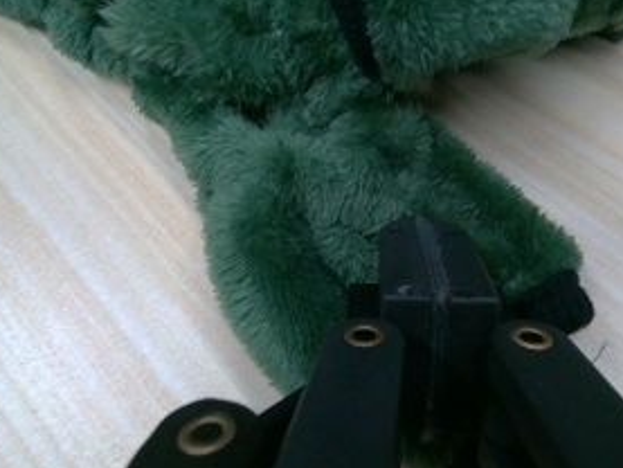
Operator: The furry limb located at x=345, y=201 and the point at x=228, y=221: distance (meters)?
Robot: Close to 0.02 m.
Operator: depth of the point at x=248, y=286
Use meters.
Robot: That's 0.09 m.
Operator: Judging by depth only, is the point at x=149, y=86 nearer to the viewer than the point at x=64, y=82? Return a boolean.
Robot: true
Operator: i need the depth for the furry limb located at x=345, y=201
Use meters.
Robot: The camera is 0.10 m from the furry limb located at x=345, y=201.
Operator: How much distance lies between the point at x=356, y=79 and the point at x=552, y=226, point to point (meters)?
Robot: I'd say 0.05 m.
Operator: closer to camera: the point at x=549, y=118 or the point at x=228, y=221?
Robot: That's the point at x=228, y=221.
